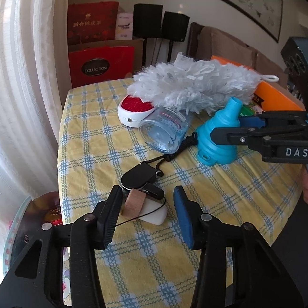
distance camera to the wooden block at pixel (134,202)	0.10 m.
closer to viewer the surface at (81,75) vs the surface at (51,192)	The surface at (51,192).
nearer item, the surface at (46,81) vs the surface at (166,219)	The surface at (166,219).
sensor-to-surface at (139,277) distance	0.08 m.
